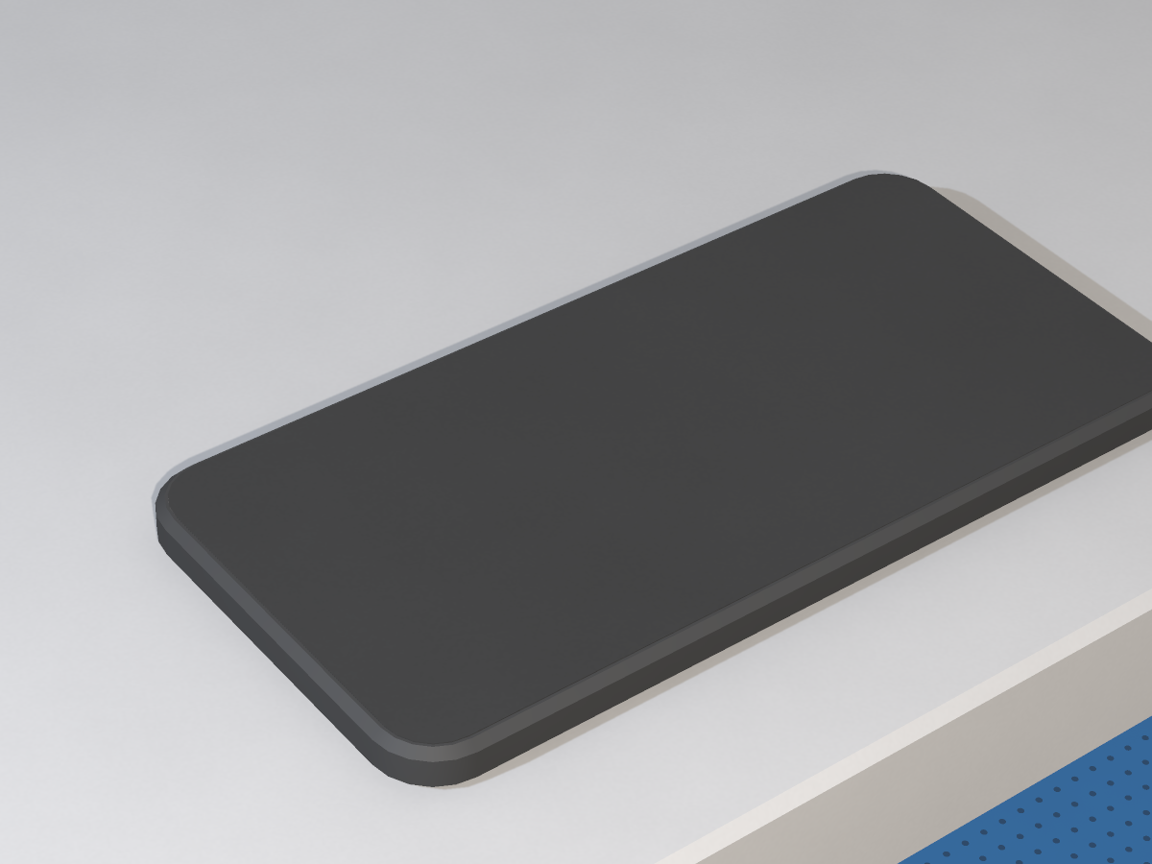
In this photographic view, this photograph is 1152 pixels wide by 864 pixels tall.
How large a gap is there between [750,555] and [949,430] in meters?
0.045

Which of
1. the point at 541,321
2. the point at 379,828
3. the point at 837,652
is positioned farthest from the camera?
the point at 541,321

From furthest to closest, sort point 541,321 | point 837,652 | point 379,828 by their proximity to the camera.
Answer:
1. point 541,321
2. point 837,652
3. point 379,828

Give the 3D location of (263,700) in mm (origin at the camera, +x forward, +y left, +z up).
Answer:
(462, 46, -39)

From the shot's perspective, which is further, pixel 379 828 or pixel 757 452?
pixel 757 452

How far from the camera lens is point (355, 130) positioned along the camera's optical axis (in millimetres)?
577

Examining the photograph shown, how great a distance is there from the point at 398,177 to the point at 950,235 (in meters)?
0.099

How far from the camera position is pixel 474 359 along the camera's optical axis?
0.513 meters

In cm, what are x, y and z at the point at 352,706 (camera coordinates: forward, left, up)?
(45.1, 3.2, -3.9)

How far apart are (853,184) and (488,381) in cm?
8.6

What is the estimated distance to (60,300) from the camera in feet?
1.754

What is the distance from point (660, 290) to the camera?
529 mm

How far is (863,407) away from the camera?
1.663 ft

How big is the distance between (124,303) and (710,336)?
0.100m

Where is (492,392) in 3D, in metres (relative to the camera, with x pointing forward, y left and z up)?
(0.506, 0.013, 0.006)

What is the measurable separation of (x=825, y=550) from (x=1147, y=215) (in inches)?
4.77

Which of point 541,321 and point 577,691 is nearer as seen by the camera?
point 577,691

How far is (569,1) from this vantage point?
2.016ft

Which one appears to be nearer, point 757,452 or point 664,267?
point 757,452

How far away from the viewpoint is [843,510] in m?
0.487

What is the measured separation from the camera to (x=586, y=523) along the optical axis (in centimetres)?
48.2

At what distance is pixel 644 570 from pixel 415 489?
0.039 m

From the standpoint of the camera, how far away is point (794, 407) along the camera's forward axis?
50.6 cm
